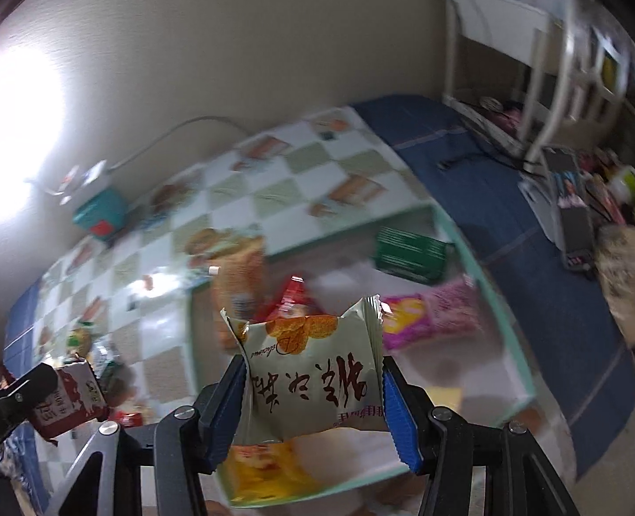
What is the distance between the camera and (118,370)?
26.2cm

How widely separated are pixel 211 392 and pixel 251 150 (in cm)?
42.2

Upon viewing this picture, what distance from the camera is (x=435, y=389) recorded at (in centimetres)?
19.1

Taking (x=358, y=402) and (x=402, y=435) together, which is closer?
(x=402, y=435)

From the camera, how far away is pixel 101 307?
0.32 metres

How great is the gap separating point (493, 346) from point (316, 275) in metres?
0.20

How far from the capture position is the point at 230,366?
0.10 m

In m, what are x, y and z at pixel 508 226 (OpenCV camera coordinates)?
(0.243, -0.047, 0.284)

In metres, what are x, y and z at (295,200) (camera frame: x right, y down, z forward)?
(-0.028, -0.075, 0.350)

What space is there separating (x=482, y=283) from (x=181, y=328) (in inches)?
12.95

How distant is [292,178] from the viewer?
375 millimetres

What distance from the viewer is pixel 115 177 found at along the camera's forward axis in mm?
390

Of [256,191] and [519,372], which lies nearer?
[519,372]

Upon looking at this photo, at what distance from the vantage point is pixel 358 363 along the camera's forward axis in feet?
0.33

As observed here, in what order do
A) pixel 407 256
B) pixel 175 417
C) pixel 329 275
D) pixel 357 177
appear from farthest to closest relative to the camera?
1. pixel 357 177
2. pixel 329 275
3. pixel 407 256
4. pixel 175 417

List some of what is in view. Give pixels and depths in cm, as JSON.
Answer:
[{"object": "green box", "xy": [411, 254], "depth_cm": 25.5}, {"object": "tray", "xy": [482, 278], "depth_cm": 22.8}, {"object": "pink packet", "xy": [433, 318], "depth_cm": 20.7}, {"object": "yellow packet", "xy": [270, 472], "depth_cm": 15.6}, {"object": "pale green cookie packet", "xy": [314, 375], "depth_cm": 9.8}]

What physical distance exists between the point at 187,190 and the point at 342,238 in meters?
0.29

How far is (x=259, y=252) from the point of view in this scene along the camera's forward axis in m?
0.25
